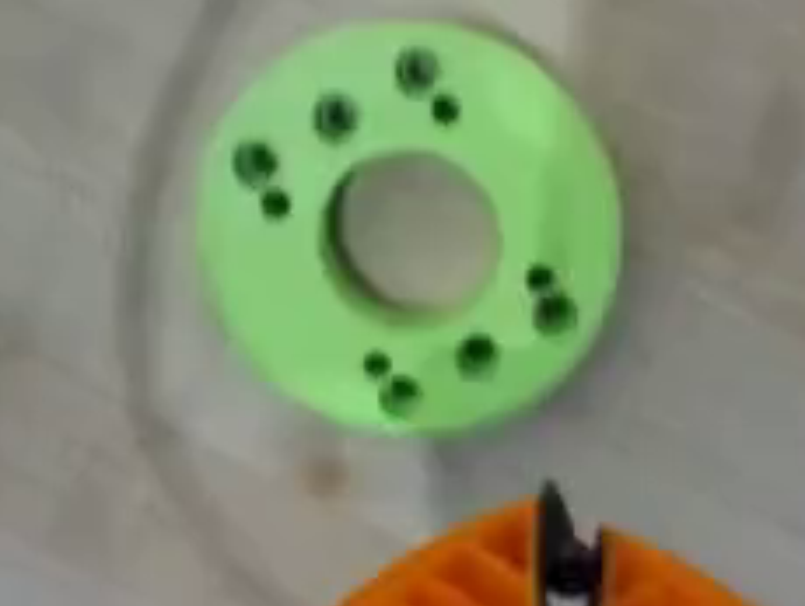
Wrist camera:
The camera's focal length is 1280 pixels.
[INFO] the green disc width estimate: 0.087 m
[INFO] the green disc depth (from camera): 0.255 m
